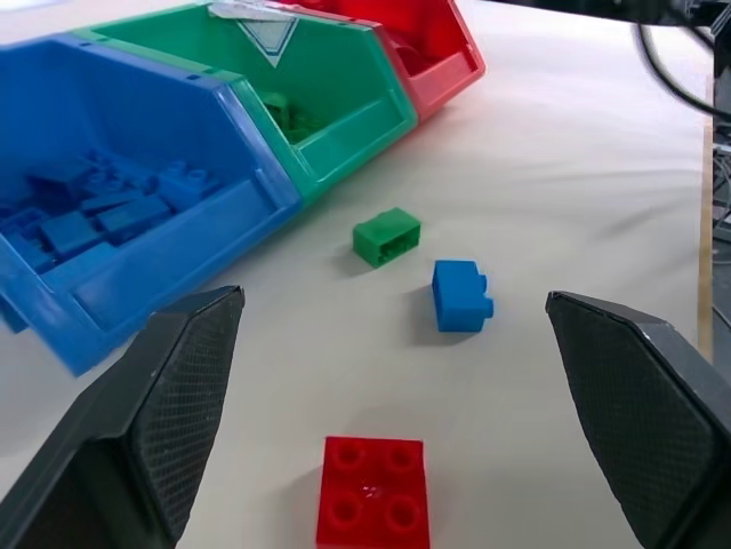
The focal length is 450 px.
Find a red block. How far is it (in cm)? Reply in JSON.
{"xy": [375, 506], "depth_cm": 12.6}
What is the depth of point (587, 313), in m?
0.088
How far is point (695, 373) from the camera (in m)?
0.065
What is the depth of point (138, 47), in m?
0.244
